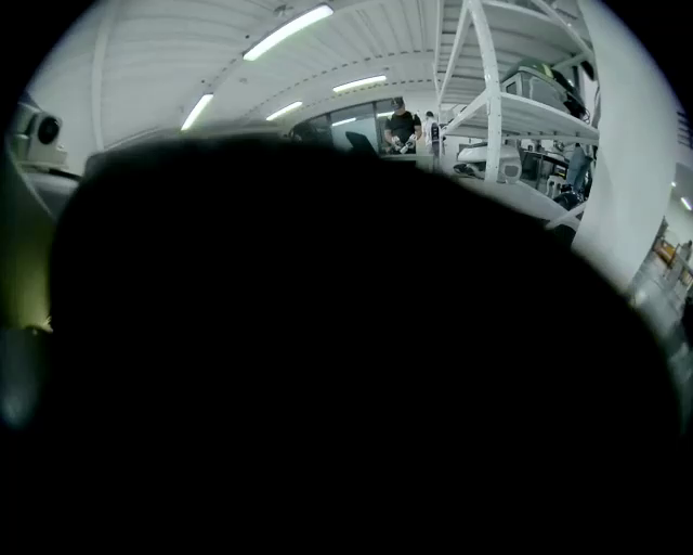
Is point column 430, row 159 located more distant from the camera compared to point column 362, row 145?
yes
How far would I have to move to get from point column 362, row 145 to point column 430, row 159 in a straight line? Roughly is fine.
Close to 1.1 metres.
